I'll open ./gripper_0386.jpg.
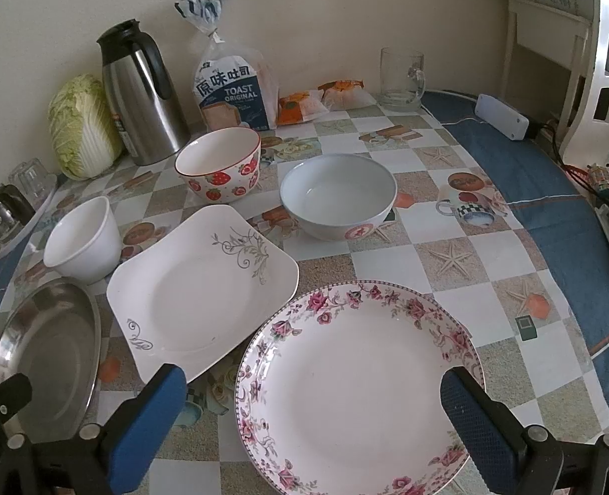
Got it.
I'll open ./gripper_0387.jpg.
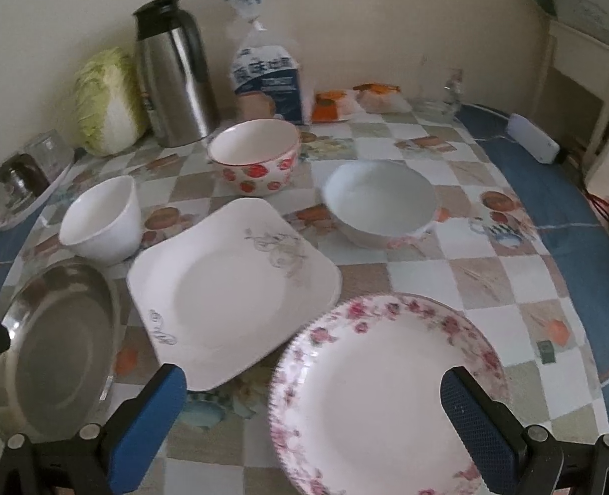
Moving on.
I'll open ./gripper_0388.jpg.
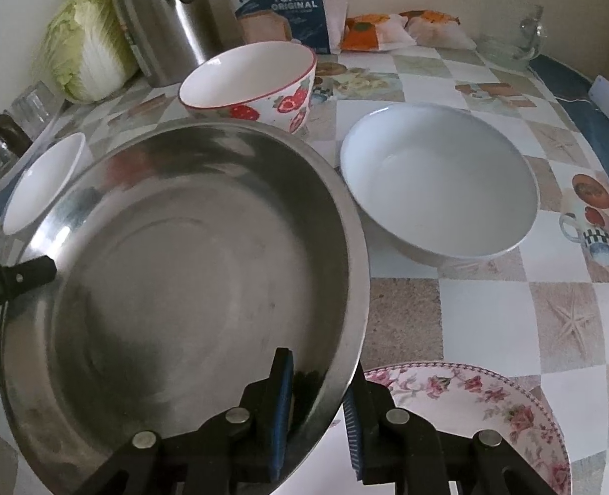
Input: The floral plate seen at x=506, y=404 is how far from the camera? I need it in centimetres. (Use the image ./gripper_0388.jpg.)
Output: About 11.2 cm.
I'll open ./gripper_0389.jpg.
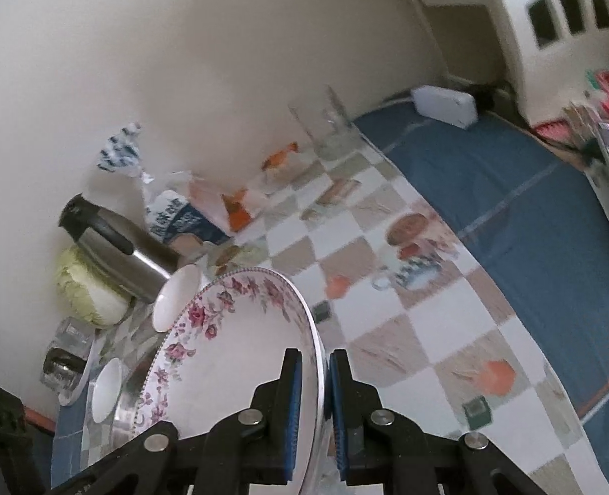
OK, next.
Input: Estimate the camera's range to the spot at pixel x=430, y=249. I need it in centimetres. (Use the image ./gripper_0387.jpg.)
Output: Maybe 30.9 cm.
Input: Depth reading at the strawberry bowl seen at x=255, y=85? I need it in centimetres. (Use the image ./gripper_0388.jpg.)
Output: About 26.2 cm from the camera.
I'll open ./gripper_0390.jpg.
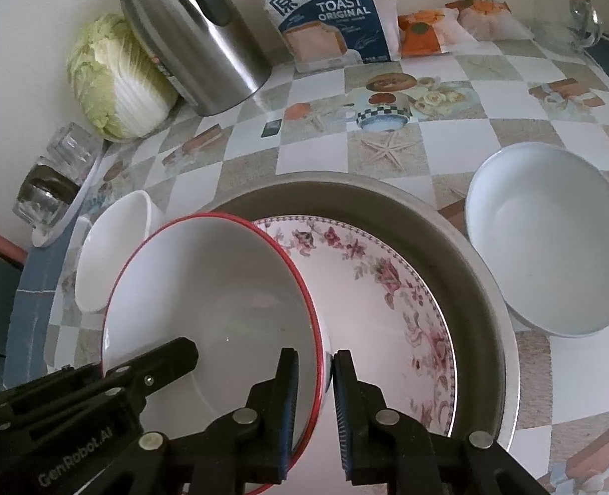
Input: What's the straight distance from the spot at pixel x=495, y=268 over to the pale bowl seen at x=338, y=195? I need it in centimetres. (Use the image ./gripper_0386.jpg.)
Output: I'd say 18.6 cm.
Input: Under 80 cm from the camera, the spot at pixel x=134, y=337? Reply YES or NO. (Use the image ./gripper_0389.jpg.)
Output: YES
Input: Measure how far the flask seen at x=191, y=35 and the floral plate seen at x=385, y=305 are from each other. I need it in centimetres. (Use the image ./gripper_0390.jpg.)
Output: 35.5 cm or so.
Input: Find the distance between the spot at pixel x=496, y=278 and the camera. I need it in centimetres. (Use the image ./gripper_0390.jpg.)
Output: Roughly 14.5 cm.
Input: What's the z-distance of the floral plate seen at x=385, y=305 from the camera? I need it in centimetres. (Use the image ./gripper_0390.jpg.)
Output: About 15.1 cm from the camera.
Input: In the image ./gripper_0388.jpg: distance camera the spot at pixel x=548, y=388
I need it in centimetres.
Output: Looks like 12.6 cm.
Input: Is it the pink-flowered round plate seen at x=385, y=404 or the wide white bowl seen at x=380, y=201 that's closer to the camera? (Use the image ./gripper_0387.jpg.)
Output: That's the pink-flowered round plate.
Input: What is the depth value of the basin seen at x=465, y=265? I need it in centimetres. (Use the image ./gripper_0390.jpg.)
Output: Estimated at 12.7 cm.
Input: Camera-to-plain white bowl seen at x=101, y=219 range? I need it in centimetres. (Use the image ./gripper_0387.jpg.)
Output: It's about 35.7 cm away.
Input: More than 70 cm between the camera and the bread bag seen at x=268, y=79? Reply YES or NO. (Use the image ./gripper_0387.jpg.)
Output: NO
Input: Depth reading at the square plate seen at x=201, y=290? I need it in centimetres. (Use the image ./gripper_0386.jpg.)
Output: It's 29.3 cm away.
